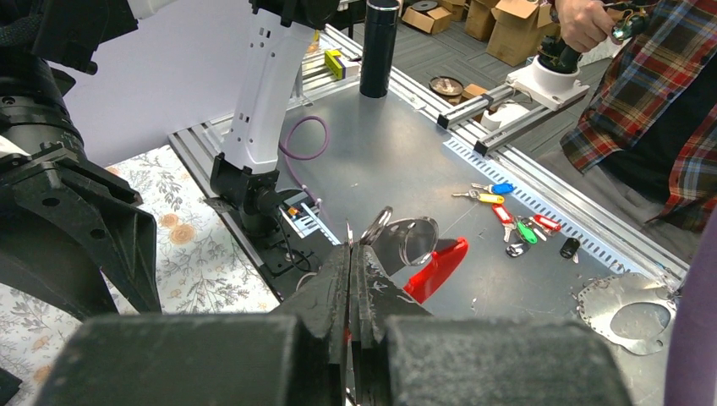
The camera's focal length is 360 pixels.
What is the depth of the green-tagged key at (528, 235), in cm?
59.1
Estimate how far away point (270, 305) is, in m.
0.53
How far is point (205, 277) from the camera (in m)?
0.55
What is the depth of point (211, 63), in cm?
71.1
